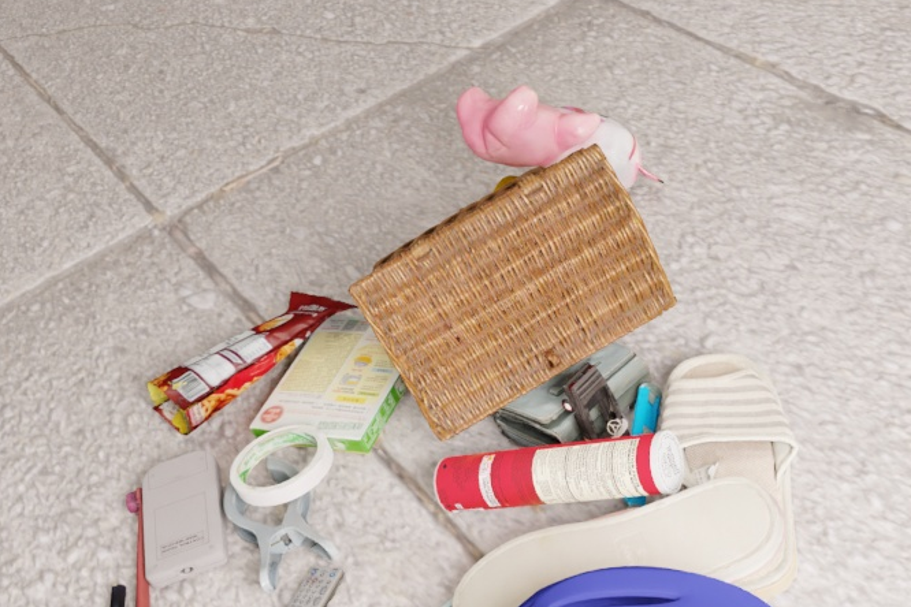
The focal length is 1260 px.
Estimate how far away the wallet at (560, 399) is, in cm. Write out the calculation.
Edges: (514, 444), (648, 368)
Real size ≈ 14.2 cm
Size in pixels = √((648 - 514)² + (444 - 368)²) = 154 px
Depth = focal length · real size / size in pixels = 1260 · 14.2 / 154 = 116.2 cm
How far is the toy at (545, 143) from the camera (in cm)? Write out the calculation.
Edges: (456, 116), (638, 148)
Real size ≈ 19.8 cm
Size in pixels = √((638 - 456)² + (148 - 116)²) = 185 px
Depth = focal length · real size / size in pixels = 1260 · 19.8 / 185 = 134.9 cm
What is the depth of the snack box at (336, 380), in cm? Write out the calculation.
Edges: (346, 310), (263, 434)
Real size ≈ 14.9 cm
Size in pixels = √((346 - 263)² + (434 - 310)²) = 149 px
Depth = focal length · real size / size in pixels = 1260 · 14.9 / 149 = 126.0 cm
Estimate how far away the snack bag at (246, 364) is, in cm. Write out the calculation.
Edges: (159, 414), (327, 297)
Real size ≈ 20.9 cm
Size in pixels = √((327 - 159)² + (414 - 297)²) = 205 px
Depth = focal length · real size / size in pixels = 1260 · 20.9 / 205 = 128.5 cm
